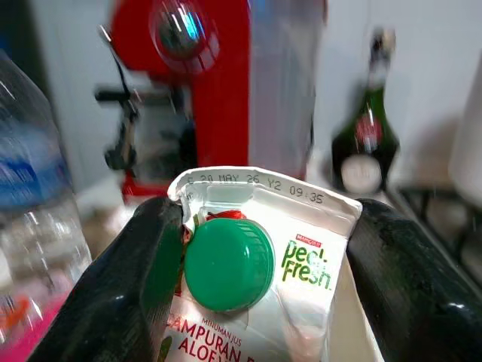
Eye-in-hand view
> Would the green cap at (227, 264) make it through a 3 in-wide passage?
yes
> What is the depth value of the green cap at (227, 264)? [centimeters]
About 8.2 cm.
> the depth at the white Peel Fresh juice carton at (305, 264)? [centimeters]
About 9.0 cm from the camera.
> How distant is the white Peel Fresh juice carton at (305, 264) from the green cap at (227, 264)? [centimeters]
Roughly 2.4 cm.
